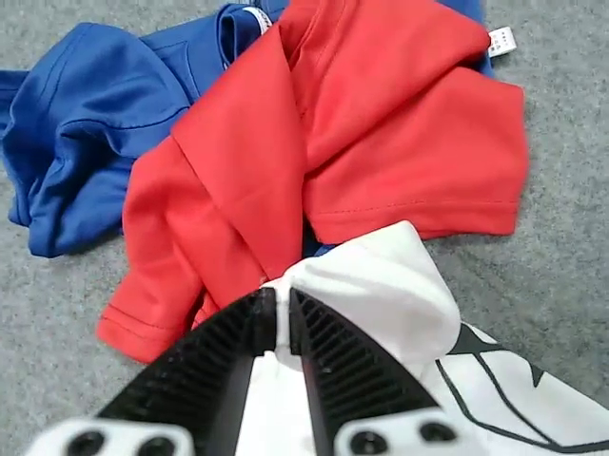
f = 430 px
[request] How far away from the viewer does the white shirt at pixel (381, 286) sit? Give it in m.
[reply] 0.155 meters
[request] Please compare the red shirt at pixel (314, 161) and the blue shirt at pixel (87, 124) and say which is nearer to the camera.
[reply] the red shirt
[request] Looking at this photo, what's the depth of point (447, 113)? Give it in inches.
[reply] 8.3 inches
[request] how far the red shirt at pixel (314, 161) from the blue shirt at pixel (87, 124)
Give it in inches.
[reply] 5.1 inches
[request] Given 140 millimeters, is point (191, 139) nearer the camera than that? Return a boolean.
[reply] false
